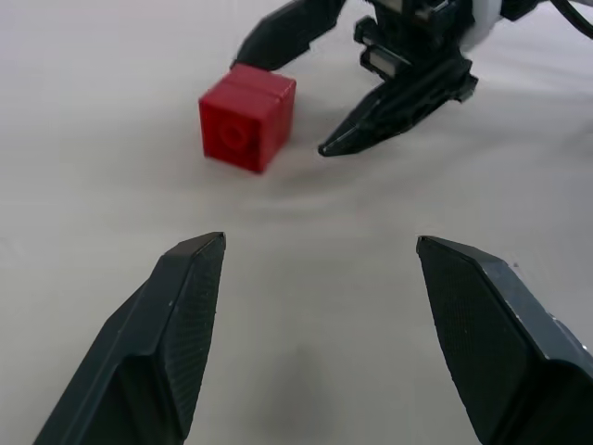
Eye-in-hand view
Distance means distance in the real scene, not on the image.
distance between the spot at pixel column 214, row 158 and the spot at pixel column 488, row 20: 15.5 centimetres
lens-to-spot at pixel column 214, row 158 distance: 19.1 centimetres
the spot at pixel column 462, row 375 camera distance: 7.5 centimetres
